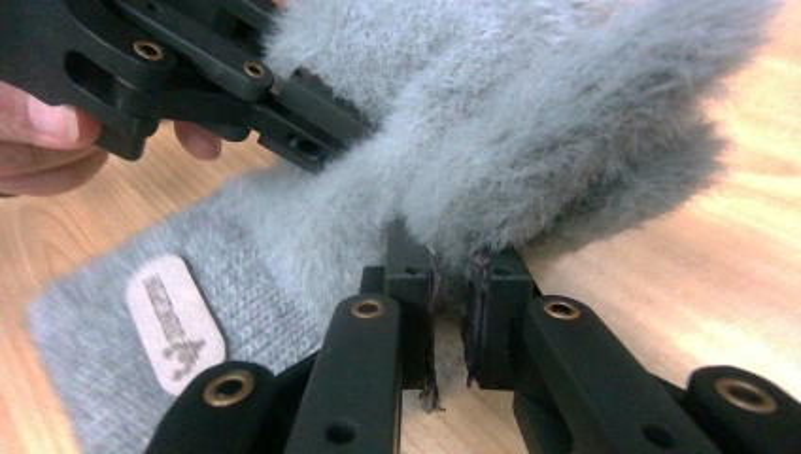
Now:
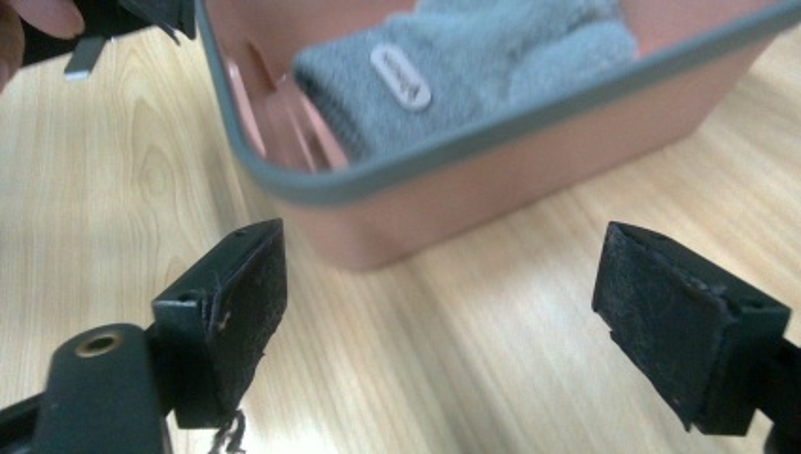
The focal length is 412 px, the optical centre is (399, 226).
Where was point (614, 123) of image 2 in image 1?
out of view
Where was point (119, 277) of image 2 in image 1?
out of view
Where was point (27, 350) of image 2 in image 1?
out of view
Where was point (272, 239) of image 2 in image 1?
on the gripper
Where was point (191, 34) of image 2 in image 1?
moved
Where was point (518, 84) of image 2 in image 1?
out of view
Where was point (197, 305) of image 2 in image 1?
on the gripper
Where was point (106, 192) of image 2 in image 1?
out of view
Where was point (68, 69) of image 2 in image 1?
out of view
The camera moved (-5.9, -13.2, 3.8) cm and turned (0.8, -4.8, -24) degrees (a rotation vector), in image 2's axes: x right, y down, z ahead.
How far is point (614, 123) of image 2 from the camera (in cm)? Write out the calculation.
Match in image 1: out of view, so can't triangulate
Estimated depth: about 18.8 cm
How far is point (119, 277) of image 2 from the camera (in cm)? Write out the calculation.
Match in image 1: out of view, so can't triangulate
Estimated depth: about 22.7 cm
